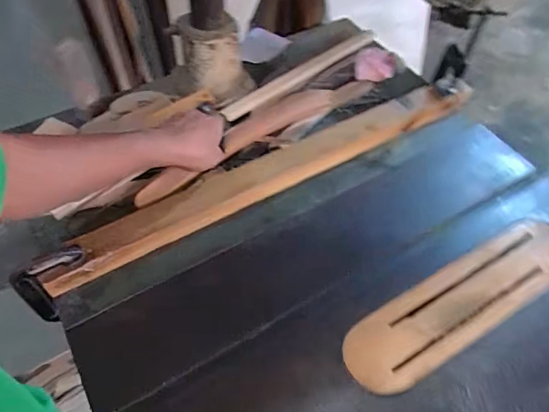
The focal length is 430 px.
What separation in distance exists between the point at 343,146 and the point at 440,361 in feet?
1.16

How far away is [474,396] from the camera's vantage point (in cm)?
51.7

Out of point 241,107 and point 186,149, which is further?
point 241,107

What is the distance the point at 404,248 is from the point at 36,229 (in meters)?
0.55

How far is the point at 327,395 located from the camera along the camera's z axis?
51.2cm

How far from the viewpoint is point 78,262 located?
21.95 inches

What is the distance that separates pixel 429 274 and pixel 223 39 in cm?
47.2

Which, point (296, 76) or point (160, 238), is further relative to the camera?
point (296, 76)

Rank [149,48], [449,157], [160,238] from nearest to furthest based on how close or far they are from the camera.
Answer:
[160,238], [449,157], [149,48]

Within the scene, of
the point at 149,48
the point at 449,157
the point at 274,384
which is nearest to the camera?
the point at 274,384

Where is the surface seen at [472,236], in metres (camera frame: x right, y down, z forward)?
(0.296, 0.045, 0.653)

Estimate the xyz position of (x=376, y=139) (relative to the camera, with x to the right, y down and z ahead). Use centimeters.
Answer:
(17.3, -11.3, 73.9)

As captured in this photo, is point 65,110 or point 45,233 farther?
point 65,110

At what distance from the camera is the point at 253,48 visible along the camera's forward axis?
0.84m

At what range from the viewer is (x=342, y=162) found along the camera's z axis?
28.26 inches

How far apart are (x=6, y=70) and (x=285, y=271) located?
0.56 meters

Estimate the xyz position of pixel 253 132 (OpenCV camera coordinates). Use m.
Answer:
(-0.035, -0.123, 0.723)

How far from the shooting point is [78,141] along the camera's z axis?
44.5 centimetres

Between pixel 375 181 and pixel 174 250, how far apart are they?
1.091 feet

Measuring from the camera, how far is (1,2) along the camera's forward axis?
0.59 m

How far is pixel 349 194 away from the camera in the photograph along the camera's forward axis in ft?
2.24

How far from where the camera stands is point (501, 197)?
2.281 feet

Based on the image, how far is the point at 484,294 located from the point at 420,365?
142 mm
